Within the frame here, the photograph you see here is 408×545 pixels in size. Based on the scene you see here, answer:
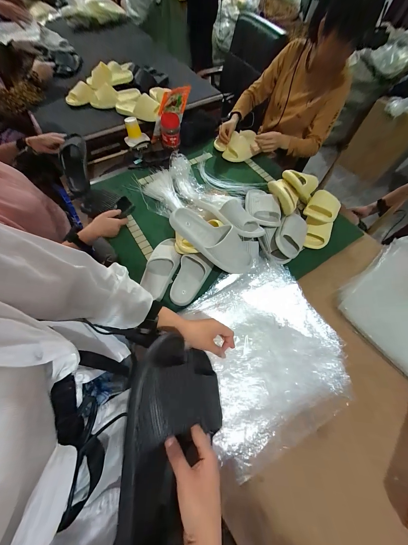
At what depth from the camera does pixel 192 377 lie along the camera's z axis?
1.168 feet

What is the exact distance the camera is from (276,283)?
1.913 ft

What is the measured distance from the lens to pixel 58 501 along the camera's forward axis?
16.3cm

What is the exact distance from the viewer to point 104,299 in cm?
33.4

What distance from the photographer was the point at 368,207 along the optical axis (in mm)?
1026

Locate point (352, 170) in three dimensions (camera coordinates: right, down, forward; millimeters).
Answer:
(1210, -828, 1600)

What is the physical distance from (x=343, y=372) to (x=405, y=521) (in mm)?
290

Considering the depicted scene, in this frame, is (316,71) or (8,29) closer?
(316,71)

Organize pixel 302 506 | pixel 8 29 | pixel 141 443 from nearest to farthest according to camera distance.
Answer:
1. pixel 141 443
2. pixel 302 506
3. pixel 8 29

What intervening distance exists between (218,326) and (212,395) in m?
0.121

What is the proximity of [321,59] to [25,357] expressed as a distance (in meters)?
1.179

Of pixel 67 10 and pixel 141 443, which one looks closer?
pixel 141 443

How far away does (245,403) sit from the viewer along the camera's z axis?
467mm

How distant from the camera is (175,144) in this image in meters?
0.924

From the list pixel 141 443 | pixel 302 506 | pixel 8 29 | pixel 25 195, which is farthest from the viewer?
pixel 8 29

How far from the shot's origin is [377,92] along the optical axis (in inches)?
56.40

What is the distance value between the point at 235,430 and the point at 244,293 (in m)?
0.330

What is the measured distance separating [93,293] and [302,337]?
1.712 ft

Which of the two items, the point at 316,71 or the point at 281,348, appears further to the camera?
the point at 316,71

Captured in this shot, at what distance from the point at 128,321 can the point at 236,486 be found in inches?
18.33

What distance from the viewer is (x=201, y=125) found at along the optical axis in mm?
981

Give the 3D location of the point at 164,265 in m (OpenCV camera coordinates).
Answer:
(-0.136, -0.024, 0.672)

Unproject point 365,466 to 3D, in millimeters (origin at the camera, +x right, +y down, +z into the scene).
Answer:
(380, 454, 460)
